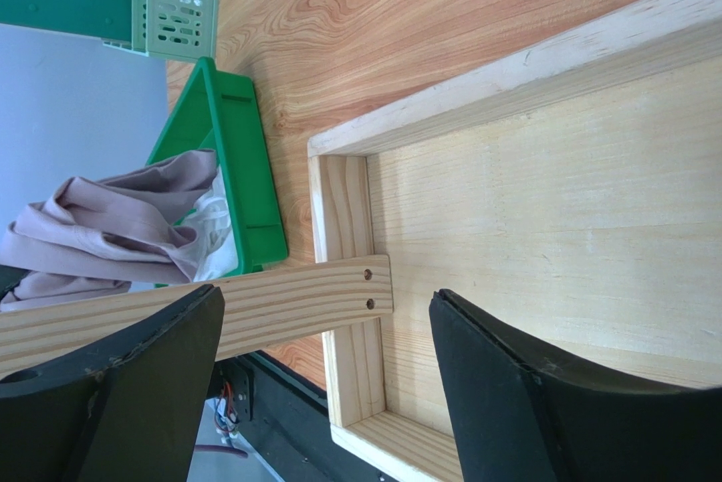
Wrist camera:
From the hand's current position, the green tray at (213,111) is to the left.
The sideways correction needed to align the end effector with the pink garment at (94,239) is nine inches to the left.
